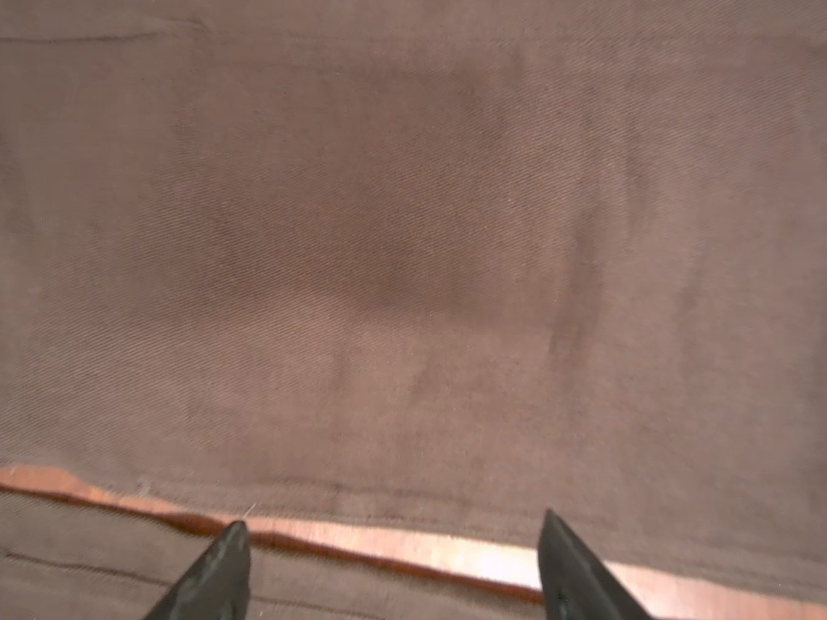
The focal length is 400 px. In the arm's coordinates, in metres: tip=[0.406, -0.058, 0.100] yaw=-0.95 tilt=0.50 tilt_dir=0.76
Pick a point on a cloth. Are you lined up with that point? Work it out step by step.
Cloth: pixel (456, 257)
Where the gripper would land: (413, 424)
Error right in the picture ≈ 0.019 m
Error up in the picture ≈ 0.069 m
Picture right, in the arm's axes = (cos(yaw), sin(yaw)) = (cos(-0.95), sin(-0.95)) = (0.582, -0.813)
Picture up, in the arm's axes = (-sin(yaw), cos(yaw)) = (0.813, 0.582)
Move = error right × picture right + error up × picture up = 0.019 × (0.582, -0.813) + 0.069 × (0.813, 0.582) = (0.067, 0.025) m
Goal = tip + move = (0.406, -0.058) + (0.067, 0.025) = (0.473, -0.033) m
Length of the move = √(0.067² + 0.025²) = 0.072 m
Lined up (within 0.02 m)? 0.072 ≥ 0.02, so no
